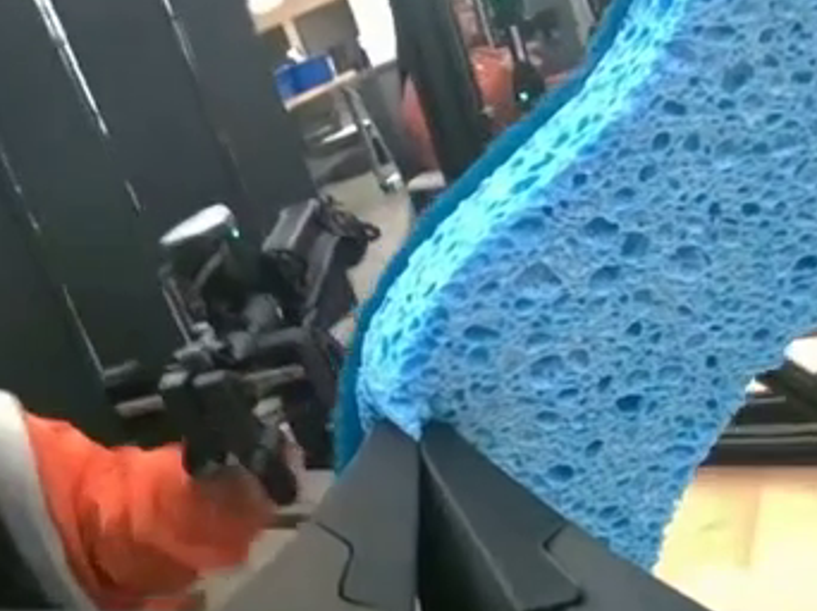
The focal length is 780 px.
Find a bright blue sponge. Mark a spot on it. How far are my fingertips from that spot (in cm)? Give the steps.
Where the fingertips would meet: pixel (409, 471), depth ~ 10.9 cm
Bright blue sponge: pixel (612, 280), depth ~ 10.8 cm
Forward = object depth - fingertip depth = 10.8 - 10.9 = -0.1 cm
Right of the fingertips ~ 2.8 cm
Down from the fingertips ~ -2.7 cm
Distance = sqrt(forward**2 + right**2 + down**2) = sqrt((-0.1)**2 + 2.8**2 + (-2.7)**2) = 3.9 cm
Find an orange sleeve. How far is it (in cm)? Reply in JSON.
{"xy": [156, 528], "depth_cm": 65.3}
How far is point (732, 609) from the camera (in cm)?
45.2
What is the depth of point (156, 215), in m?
2.545
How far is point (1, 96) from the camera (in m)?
2.145
